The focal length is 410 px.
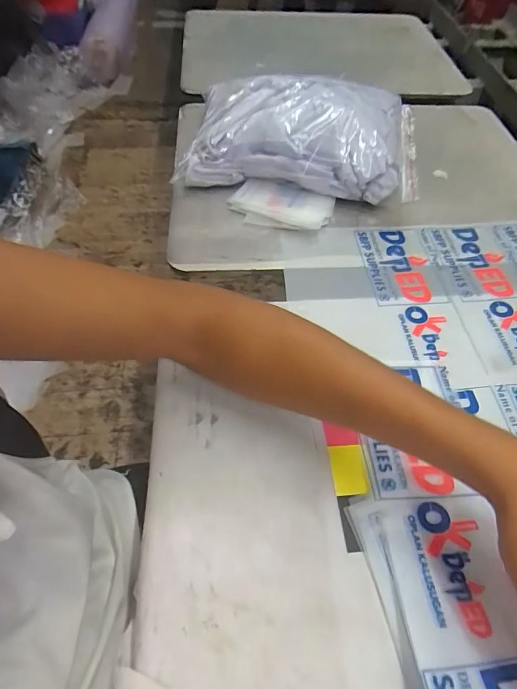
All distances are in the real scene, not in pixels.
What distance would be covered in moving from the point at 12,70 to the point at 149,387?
82.61 inches

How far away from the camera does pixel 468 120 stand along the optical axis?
27.77 inches

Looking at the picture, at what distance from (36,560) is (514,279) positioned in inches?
22.20

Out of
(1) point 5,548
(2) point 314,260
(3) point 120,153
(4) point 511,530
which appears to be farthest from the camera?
(3) point 120,153

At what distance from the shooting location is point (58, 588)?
1.080 ft

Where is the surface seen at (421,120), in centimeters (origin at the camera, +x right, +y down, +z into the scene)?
(30.1, -41.2, 75.5)

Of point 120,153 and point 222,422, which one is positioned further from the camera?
point 120,153

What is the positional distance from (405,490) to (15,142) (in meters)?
1.91

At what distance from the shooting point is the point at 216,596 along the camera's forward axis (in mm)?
290

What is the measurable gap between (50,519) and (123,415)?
948mm

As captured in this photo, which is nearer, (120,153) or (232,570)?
(232,570)

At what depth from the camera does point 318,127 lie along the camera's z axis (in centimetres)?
52.5

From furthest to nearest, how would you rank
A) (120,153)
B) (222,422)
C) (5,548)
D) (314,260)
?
1. (120,153)
2. (314,260)
3. (222,422)
4. (5,548)

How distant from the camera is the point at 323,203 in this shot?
0.54 m

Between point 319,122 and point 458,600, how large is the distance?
1.721ft

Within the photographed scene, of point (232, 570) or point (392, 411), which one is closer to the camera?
point (392, 411)

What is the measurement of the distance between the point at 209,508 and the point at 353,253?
1.125 feet

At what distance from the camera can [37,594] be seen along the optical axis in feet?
1.03

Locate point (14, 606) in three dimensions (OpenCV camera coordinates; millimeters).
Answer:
(-182, 195, 300)

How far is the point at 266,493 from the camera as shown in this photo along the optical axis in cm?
32.7

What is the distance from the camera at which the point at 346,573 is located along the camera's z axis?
0.973ft

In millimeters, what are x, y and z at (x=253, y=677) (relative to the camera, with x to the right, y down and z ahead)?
(-3, 220, 263)

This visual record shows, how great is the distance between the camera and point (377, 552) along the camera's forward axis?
30.4 cm
